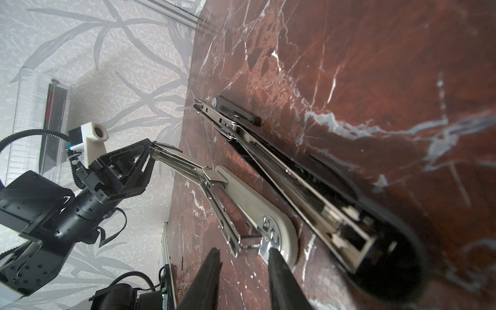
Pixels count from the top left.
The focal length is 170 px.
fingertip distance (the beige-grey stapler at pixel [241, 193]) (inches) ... 3.0
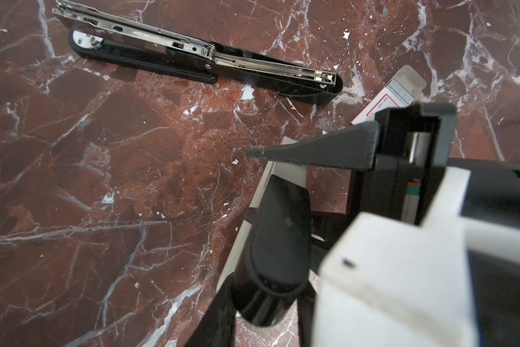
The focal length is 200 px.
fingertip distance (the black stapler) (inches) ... 7.9
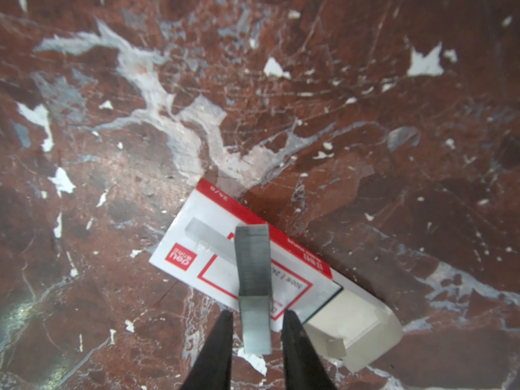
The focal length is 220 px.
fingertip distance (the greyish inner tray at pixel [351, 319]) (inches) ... 2.2
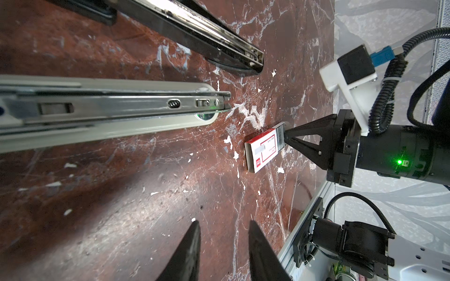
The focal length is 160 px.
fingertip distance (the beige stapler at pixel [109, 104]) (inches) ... 3.6
